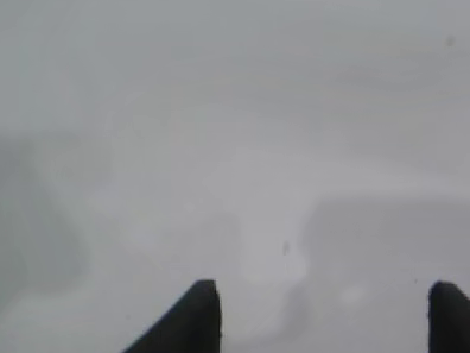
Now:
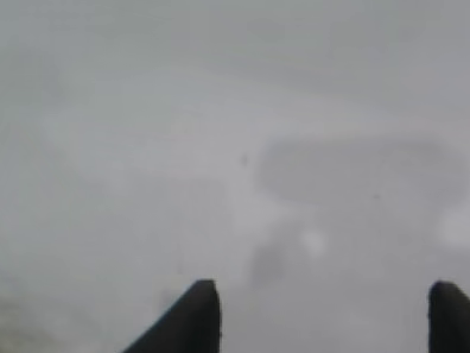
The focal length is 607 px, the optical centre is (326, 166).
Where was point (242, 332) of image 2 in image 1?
out of view
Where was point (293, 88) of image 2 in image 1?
[337, 178]
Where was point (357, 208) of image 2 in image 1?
[404, 294]
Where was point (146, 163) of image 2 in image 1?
[200, 255]
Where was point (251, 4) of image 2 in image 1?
[294, 100]
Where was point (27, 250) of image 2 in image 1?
[89, 344]
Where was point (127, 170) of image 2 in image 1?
[182, 263]
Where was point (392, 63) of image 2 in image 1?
[431, 150]
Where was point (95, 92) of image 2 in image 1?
[152, 189]
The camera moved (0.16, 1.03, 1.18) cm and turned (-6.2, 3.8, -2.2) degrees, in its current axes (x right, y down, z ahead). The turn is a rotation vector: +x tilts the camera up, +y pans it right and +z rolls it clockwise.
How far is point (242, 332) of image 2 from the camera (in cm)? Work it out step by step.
Same point in image 1: out of view, so can't triangulate
Depth by eye ≈ 26.8 cm
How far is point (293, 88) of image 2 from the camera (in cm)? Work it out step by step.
Same point in image 1: (337, 178)
Lens distortion: small
Corrected for the turn = (337, 178) rotated by (6.2, -3.8, 2.2) degrees = (297, 112)
Shift in y = 112 − 88 = 24 px
Pixels from centre = 112 − 166 = -54 px
Depth = (focal length × move down − pixels from centre × move ahead) ÷ shift = (607 × 1.03 − (-54) × 1.18) ÷ 24 = (625.21 − (-63.72)) ÷ 24 = 688.93 ÷ 24 = 28.7 cm
